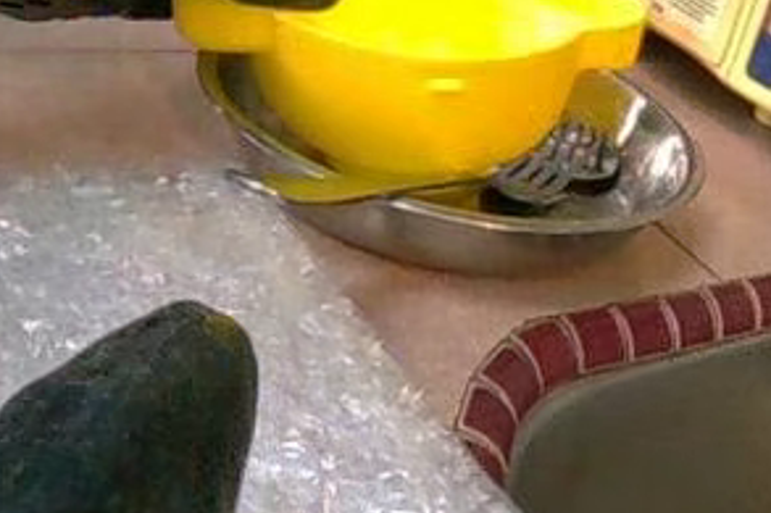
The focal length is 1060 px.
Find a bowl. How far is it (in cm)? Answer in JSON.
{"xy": [443, 64], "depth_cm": 28.6}
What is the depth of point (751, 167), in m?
0.426
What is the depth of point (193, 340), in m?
0.090
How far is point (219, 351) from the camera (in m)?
0.092
